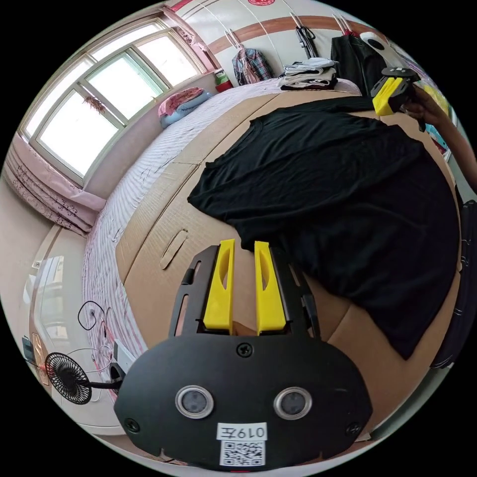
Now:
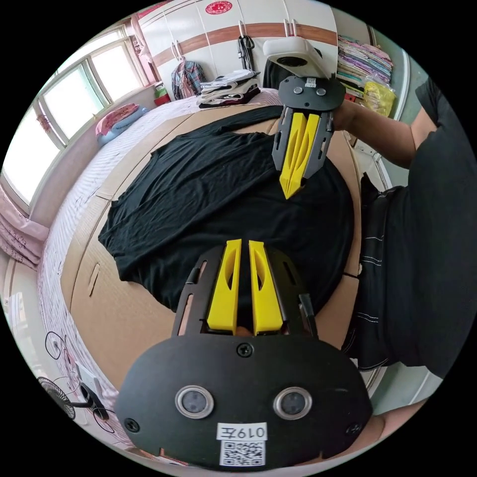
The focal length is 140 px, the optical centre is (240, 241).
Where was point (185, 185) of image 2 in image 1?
[322, 152]
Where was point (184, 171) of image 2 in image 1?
[313, 138]
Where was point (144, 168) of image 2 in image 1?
[247, 133]
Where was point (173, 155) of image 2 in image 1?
[284, 124]
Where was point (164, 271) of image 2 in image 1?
[330, 244]
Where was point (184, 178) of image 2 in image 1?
[320, 145]
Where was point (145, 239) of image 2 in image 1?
[283, 202]
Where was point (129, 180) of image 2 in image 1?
[225, 145]
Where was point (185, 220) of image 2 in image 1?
[344, 188]
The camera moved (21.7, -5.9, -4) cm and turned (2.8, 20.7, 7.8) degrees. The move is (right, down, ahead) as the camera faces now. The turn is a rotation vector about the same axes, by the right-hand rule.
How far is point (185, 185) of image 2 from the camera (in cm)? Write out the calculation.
Match in image 1: (322, 152)
Lens distortion: too large to triangulate
Estimated depth ≈ 35.2 cm
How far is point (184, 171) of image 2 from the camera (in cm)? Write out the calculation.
Match in image 1: (313, 138)
Lens distortion: too large to triangulate
Estimated depth ≈ 38.3 cm
